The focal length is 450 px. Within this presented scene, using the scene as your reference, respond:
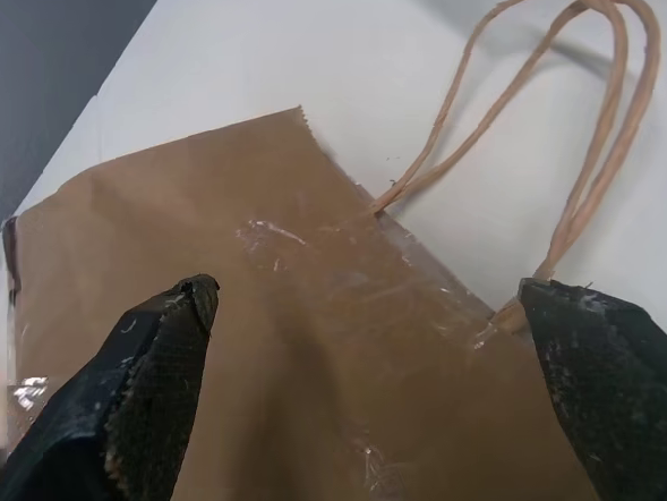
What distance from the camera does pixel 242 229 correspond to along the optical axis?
156 millimetres

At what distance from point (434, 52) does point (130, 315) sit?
0.539 ft

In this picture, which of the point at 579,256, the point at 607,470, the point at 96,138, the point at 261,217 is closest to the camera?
the point at 607,470

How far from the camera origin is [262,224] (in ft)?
0.515

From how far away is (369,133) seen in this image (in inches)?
7.60

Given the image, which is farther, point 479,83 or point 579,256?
point 479,83

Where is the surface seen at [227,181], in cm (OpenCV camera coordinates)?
(-4.1, -2.6, 17.2)

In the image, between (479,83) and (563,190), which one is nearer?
(563,190)

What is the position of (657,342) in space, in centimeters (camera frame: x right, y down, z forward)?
(4.9, 1.4, 6.6)

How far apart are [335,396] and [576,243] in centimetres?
7.9

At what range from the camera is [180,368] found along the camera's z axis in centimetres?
8.0

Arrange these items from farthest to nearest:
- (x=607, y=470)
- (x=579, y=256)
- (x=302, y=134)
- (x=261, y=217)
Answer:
(x=302, y=134)
(x=261, y=217)
(x=579, y=256)
(x=607, y=470)

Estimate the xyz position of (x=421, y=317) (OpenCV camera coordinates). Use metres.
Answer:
(0.025, 0.019, 0.126)

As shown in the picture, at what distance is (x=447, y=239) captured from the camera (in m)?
0.149

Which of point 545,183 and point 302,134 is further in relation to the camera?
point 302,134

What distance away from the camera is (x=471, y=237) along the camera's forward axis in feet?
0.476

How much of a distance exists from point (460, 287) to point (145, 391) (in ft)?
0.320

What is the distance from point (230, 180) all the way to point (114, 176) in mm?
51

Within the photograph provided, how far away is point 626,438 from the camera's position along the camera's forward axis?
0.066m

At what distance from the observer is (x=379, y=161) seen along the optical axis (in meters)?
0.183

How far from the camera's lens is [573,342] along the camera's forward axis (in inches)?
3.16

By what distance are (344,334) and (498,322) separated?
0.137 ft

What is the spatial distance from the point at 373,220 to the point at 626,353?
105 mm
